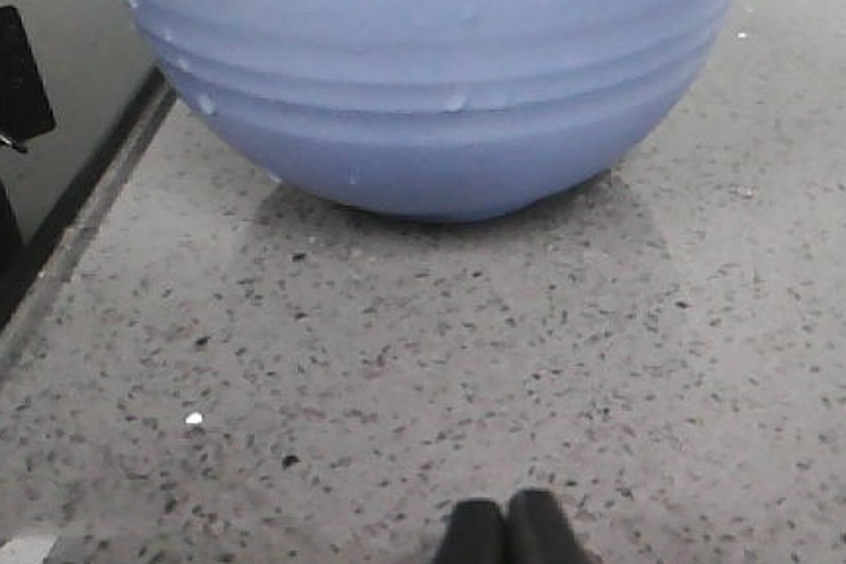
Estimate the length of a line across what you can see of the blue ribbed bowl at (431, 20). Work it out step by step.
Real span ~ 11.5 cm
Edge pixels: (147, 38), (713, 38)
Span in the image = 713 - 147 = 566 px
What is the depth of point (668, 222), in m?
0.23
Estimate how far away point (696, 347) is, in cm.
19.7
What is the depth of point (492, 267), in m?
0.22
